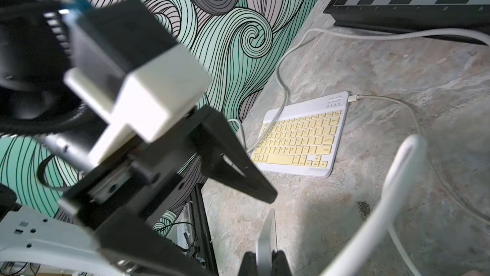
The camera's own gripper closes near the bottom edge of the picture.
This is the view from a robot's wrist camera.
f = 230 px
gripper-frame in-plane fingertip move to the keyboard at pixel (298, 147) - right by 0.069 metres, then down by 0.124 metres
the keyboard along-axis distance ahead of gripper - 0.313 metres
